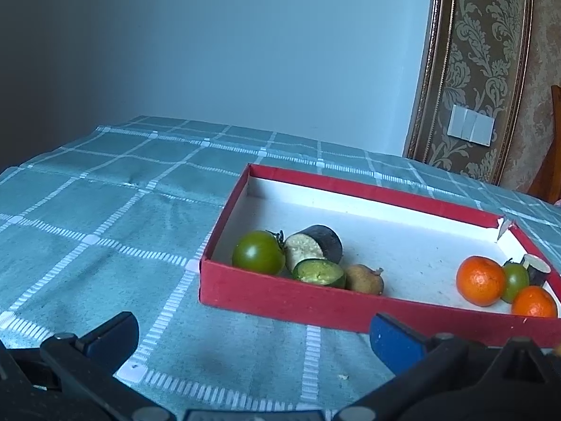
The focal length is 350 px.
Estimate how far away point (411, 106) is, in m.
0.798
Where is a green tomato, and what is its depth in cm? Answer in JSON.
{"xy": [259, 252], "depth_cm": 22.1}
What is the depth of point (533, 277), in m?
0.241
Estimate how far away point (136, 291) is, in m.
0.215
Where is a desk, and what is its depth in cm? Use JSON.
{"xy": [53, 233], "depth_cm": 25.6}
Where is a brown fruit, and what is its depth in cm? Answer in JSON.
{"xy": [365, 279], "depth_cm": 21.6}
